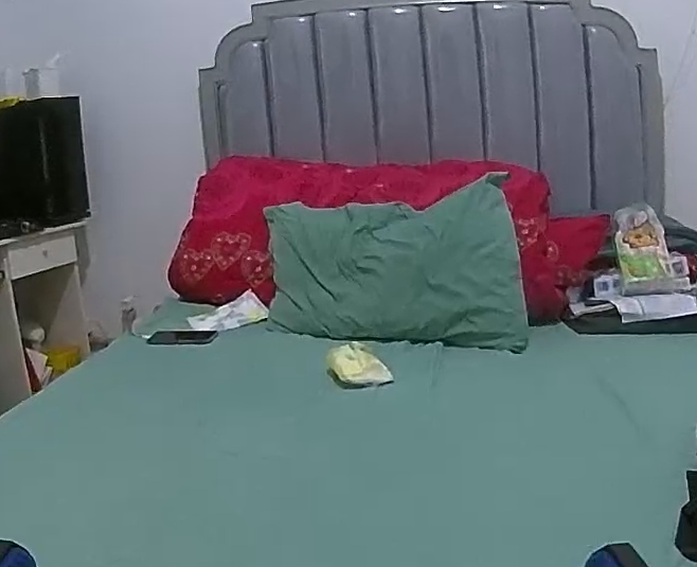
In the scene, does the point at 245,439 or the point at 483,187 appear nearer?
the point at 245,439

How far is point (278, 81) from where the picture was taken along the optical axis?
1.969 meters

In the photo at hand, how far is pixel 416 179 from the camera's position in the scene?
5.586 feet

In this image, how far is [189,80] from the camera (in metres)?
2.056

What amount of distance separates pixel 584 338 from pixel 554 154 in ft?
2.514

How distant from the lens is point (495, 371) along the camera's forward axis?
114.1cm

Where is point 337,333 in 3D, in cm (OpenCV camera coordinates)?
(-2.4, 10.6, 139.1)

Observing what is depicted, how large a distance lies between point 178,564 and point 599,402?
686 millimetres

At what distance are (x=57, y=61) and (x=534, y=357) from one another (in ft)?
5.884

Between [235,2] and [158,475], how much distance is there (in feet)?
5.394

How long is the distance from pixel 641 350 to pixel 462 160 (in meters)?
0.894

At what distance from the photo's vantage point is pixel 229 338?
143.5cm

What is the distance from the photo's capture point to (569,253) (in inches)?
56.24

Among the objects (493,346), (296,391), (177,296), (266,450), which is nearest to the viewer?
(266,450)

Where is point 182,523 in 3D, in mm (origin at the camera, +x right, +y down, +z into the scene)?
(-195, 279, 716)

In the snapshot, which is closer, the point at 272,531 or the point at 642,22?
the point at 272,531

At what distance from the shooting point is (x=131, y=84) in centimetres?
209.1

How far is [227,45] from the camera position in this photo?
6.467 ft

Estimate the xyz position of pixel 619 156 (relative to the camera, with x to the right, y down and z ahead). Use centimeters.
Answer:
(80.9, -39.7, 182.4)

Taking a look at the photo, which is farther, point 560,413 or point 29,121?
point 29,121

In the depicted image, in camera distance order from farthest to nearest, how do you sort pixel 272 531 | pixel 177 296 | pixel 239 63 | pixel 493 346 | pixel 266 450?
pixel 239 63
pixel 177 296
pixel 493 346
pixel 266 450
pixel 272 531

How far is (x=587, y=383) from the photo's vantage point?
1.064 m

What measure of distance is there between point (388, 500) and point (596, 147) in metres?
1.452
